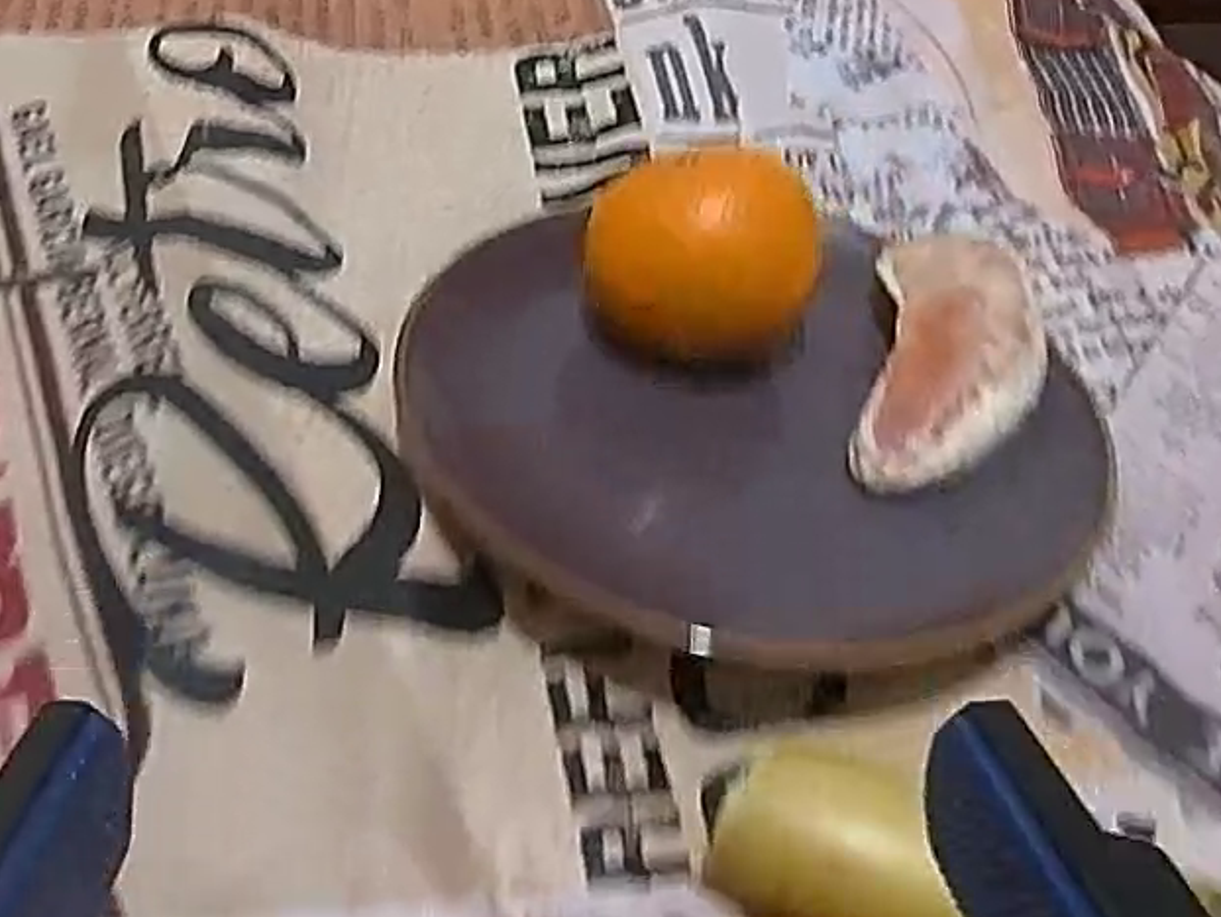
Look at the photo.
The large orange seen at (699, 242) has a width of 6cm.
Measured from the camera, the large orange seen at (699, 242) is 32cm away.
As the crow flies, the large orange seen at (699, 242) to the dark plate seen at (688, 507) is 7cm.
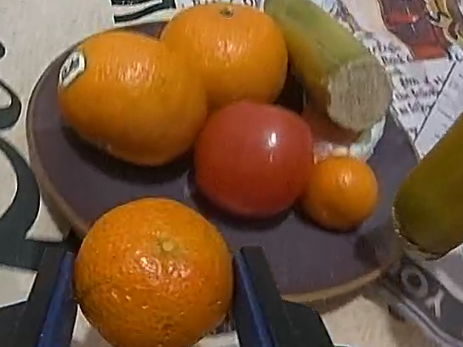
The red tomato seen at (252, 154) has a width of 5cm.
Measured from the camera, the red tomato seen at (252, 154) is 20cm away.
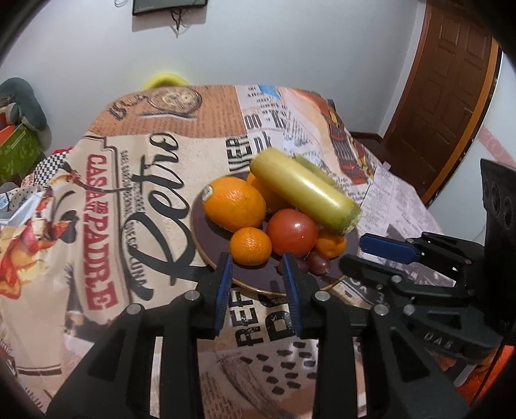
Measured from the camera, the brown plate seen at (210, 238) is 19cm away.
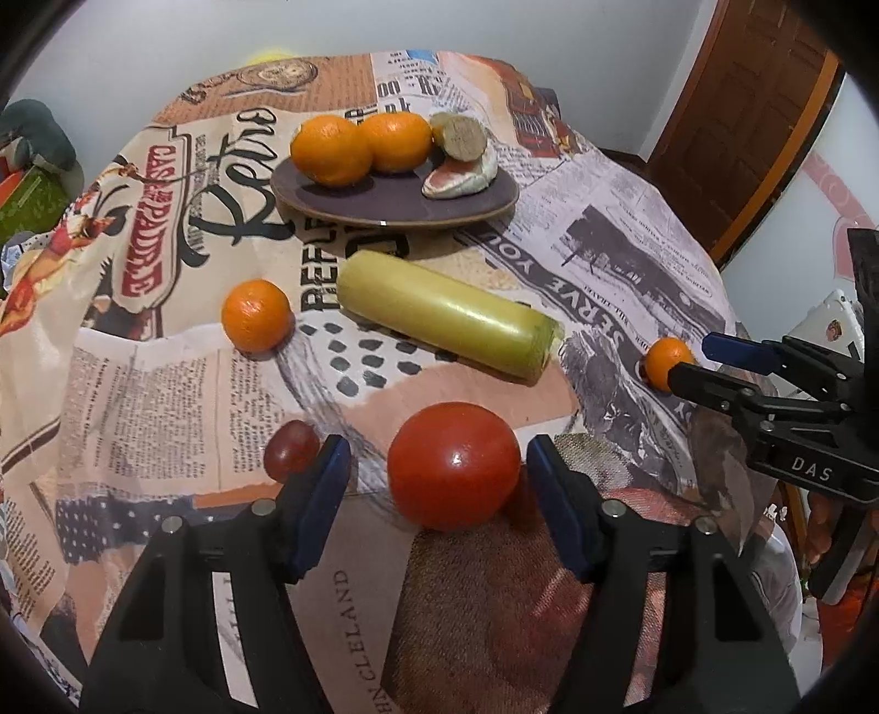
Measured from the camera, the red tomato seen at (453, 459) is 10cm away.
